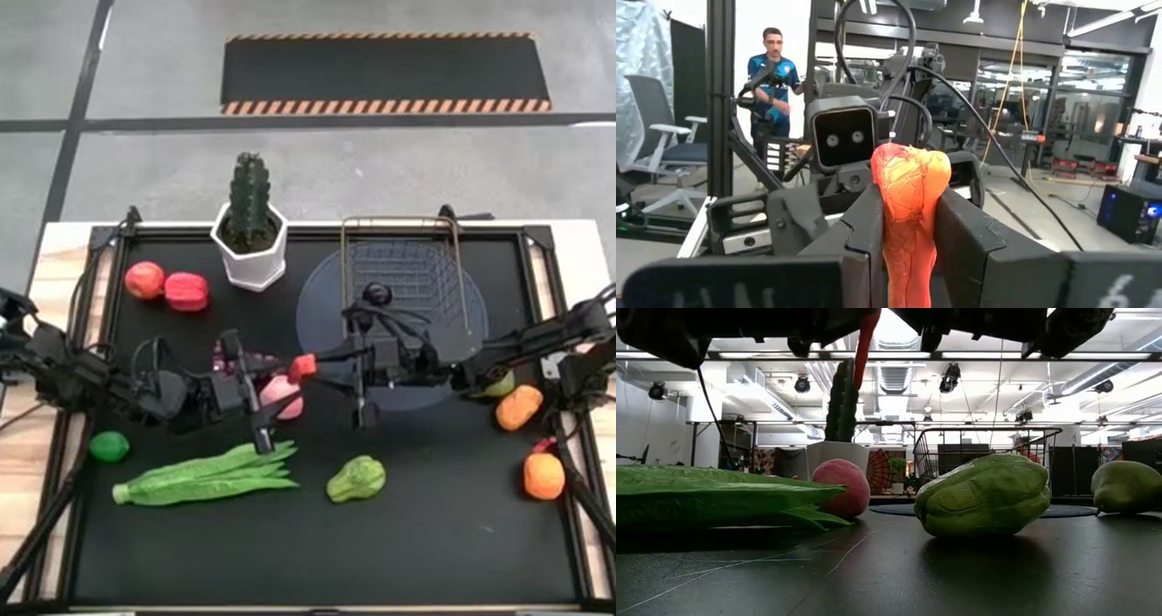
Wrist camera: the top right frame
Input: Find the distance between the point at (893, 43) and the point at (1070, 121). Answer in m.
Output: 2.944
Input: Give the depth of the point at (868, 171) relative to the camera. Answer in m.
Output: 0.199
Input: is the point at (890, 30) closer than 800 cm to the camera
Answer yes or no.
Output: Yes.
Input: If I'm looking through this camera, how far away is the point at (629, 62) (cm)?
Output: 259.9
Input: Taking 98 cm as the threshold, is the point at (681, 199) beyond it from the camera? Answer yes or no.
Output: Yes.
